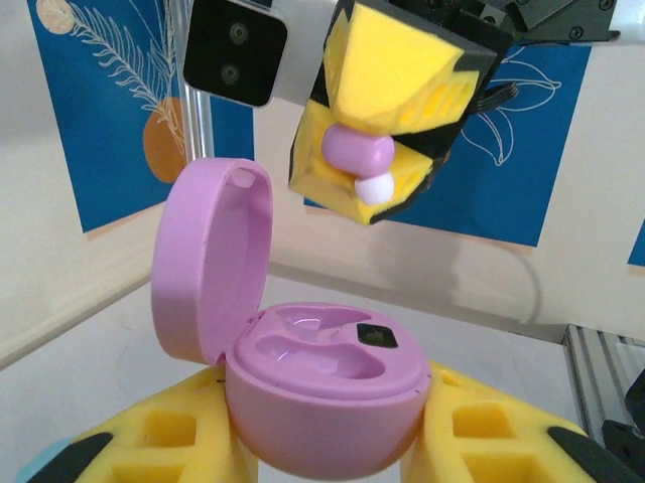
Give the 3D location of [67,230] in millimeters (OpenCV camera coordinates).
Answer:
(-391, -15, 599)

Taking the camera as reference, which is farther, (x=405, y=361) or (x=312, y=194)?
(x=312, y=194)

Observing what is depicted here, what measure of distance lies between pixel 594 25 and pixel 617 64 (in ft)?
1.37

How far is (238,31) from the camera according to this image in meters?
0.17

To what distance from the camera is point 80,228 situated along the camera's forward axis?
618mm

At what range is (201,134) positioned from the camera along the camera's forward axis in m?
0.80

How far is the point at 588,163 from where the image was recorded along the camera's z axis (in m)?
0.56

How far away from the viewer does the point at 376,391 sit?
6.7 cm

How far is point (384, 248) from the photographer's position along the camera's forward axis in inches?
29.29

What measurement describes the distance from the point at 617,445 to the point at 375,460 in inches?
20.15

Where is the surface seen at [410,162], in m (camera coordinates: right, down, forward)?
(0.033, -0.030, 0.150)

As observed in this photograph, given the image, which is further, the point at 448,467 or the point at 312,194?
the point at 312,194

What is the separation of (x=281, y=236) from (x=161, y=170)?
26.6 centimetres

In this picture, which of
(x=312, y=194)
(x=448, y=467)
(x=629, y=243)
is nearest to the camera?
(x=448, y=467)

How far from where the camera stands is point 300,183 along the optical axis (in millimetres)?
130

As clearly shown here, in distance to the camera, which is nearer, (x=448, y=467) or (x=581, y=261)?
(x=448, y=467)

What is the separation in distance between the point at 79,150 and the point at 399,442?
2.194ft

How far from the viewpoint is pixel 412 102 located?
108 mm

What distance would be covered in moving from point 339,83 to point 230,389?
0.08 m

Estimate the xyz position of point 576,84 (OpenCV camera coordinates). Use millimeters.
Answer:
(348, -215, 537)

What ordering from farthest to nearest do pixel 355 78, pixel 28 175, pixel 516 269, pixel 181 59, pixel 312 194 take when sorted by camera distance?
1. pixel 181 59
2. pixel 516 269
3. pixel 28 175
4. pixel 312 194
5. pixel 355 78

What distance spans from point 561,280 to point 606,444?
26.6 cm

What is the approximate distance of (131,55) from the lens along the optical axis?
0.64 metres
